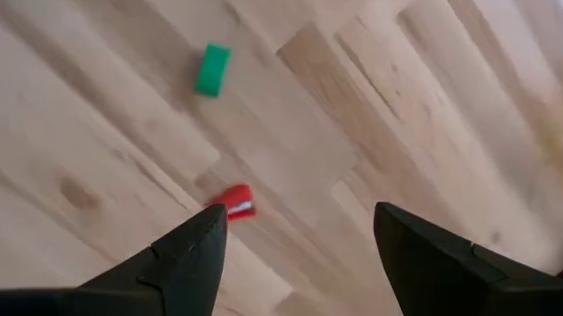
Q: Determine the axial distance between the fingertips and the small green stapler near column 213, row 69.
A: It's 6.0 inches.
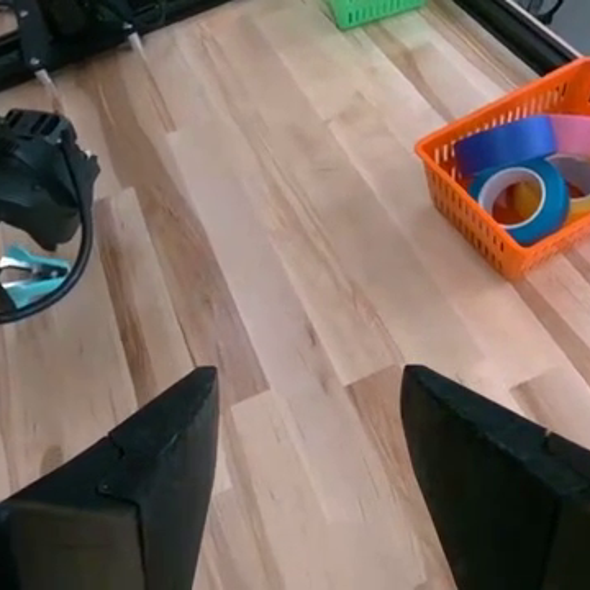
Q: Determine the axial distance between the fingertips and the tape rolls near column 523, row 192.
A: It's 10.0 inches.
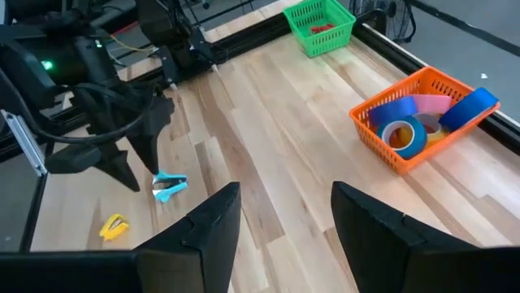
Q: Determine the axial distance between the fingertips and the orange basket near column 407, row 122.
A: It's 9.4 inches.
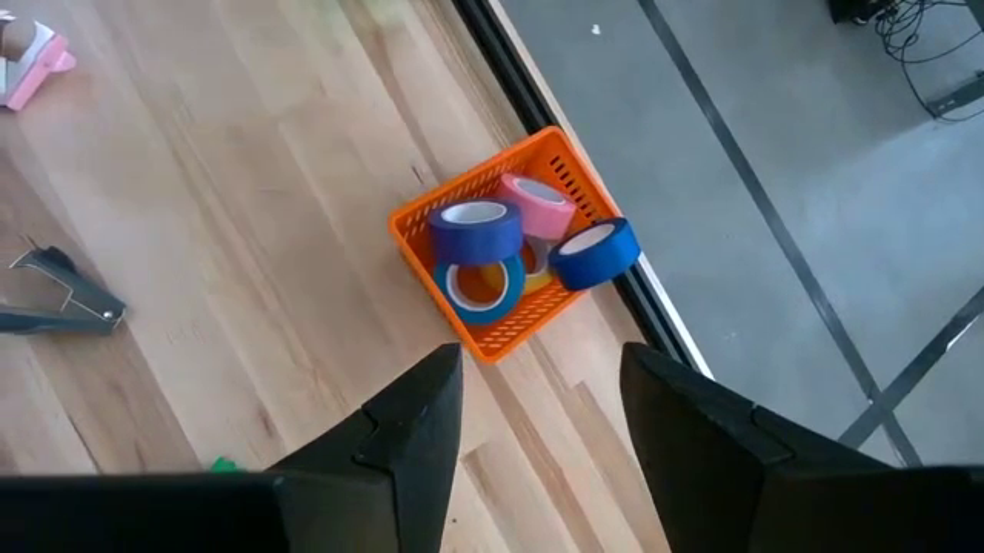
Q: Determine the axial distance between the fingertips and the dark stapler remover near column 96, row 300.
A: It's 6.3 inches.
